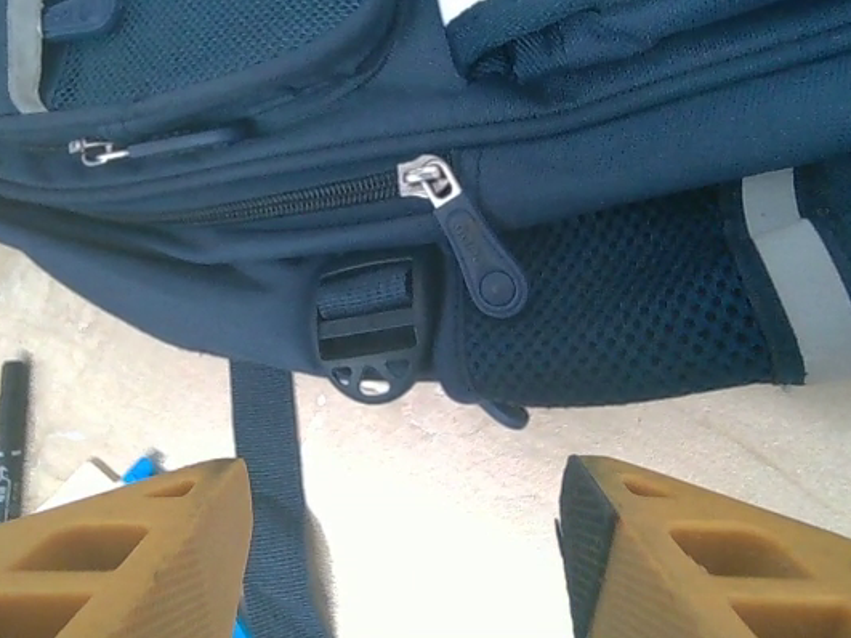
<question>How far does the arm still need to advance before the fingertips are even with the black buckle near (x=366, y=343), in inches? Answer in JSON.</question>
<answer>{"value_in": 2.5}</answer>
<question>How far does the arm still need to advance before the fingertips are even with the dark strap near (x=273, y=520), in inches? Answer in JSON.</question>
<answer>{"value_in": 3.1}</answer>
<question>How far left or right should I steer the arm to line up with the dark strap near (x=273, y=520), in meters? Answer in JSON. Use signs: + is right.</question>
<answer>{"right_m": -0.046}</answer>
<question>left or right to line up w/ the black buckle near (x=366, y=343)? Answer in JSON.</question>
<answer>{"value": "left"}</answer>
